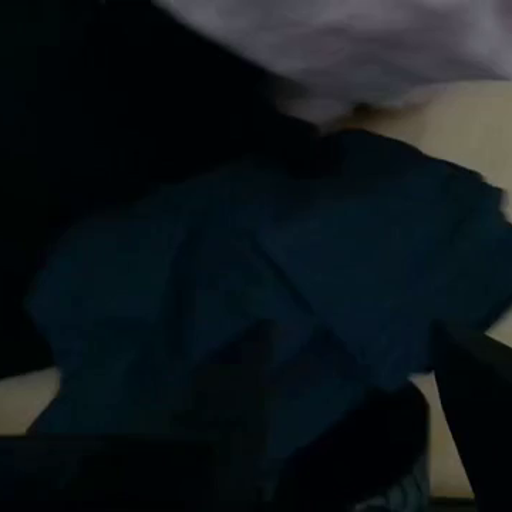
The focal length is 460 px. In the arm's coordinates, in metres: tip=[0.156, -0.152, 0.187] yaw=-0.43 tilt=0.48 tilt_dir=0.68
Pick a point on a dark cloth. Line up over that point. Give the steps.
Dark cloth: at (374, 248)
Where the gripper would land: (289, 321)
Gap right in the picture: about 0.037 m
Gap up in the picture: about 0.032 m
Picture right, in the arm's axes = (cos(yaw), sin(yaw)) = (cos(-0.43), sin(-0.43)) = (0.909, -0.417)
Picture up, in the arm's axes = (-sin(yaw), cos(yaw)) = (0.417, 0.909)
Move = gap right * picture right + gap up * picture up = 0.037 * (0.909, -0.417) + 0.032 * (0.417, 0.909) = (0.047, 0.014) m
New position = tip + move = (0.156, -0.152) + (0.047, 0.014) = (0.203, -0.138) m
Length of the move = sqrt(0.047^2 + 0.014^2) = 0.049 m
Lined up before the move (within 0.02 m)? 0.049 >= 0.02, so no
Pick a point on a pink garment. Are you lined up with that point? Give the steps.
Pink garment: at (359, 50)
Where the gripper would land: (289, 321)
Gap right in the picture: about 0.021 m
Gap up in the picture: about 0.107 m
Picture right, in the arm's axes = (cos(yaw), sin(yaw)) = (cos(-0.43), sin(-0.43)) = (0.909, -0.417)
Picture up, in the arm's axes = (-sin(yaw), cos(yaw)) = (0.417, 0.909)
Move = gap right * picture right + gap up * picture up = 0.021 * (0.909, -0.417) + 0.107 * (0.417, 0.909) = (0.064, 0.089) m
New position = tip + move = (0.156, -0.152) + (0.064, 0.089) = (0.220, -0.063) m
Length of the move = sqrt(0.064^2 + 0.089^2) = 0.110 m
Lined up (within 0.02 m)? 0.110 >= 0.02, so no
